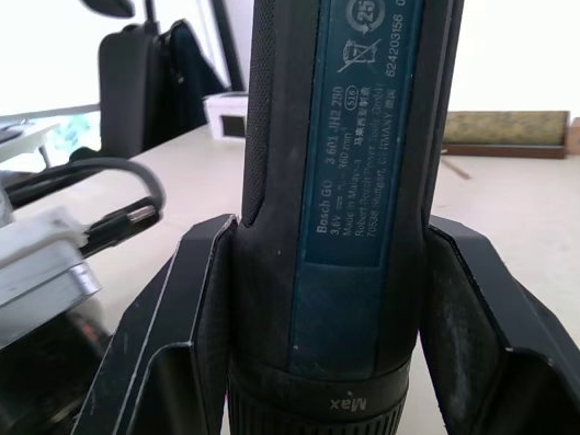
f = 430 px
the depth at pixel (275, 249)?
I'd say 7.2 cm.
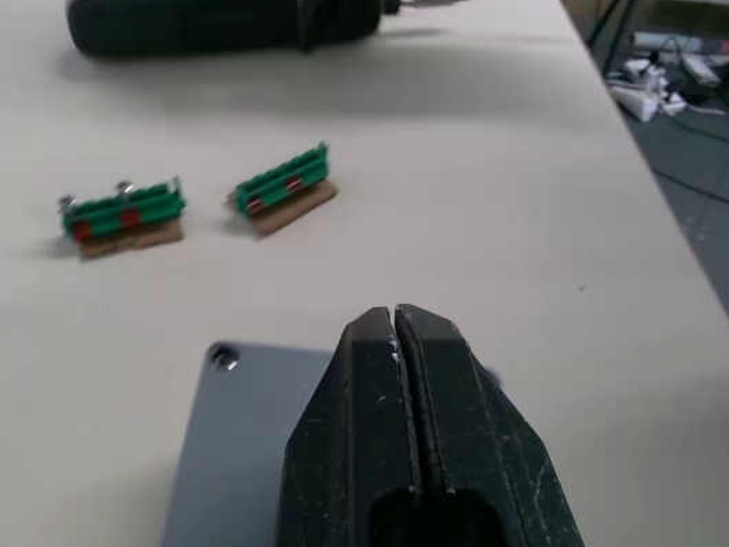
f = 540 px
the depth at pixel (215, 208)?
I'd say 22.6 cm.
